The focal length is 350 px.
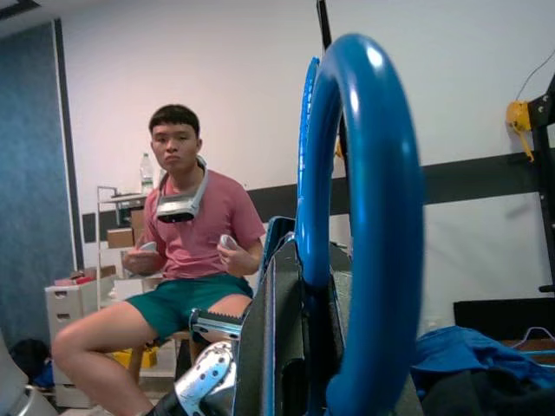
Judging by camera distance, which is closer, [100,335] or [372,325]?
[372,325]

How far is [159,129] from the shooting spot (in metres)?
1.113

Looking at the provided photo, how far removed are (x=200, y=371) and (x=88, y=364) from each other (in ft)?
2.986

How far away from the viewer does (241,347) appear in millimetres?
63

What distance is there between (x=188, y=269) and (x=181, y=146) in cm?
40.7

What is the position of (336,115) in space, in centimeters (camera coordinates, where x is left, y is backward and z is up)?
(-1.1, -6.5, 1.6)

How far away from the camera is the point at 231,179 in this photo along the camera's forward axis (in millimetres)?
1265

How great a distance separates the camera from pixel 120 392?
94.4cm

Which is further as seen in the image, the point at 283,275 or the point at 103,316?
the point at 103,316

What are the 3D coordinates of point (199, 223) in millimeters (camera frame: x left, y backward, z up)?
(267, -1176, -74)

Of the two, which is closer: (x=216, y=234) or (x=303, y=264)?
(x=303, y=264)

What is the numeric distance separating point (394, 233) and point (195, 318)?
0.230 m

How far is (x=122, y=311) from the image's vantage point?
102.3cm

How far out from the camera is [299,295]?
2.76 inches

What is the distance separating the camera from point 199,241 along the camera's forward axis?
117.1 cm

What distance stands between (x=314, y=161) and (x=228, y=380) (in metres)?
0.219

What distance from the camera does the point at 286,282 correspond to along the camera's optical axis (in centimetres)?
7.3
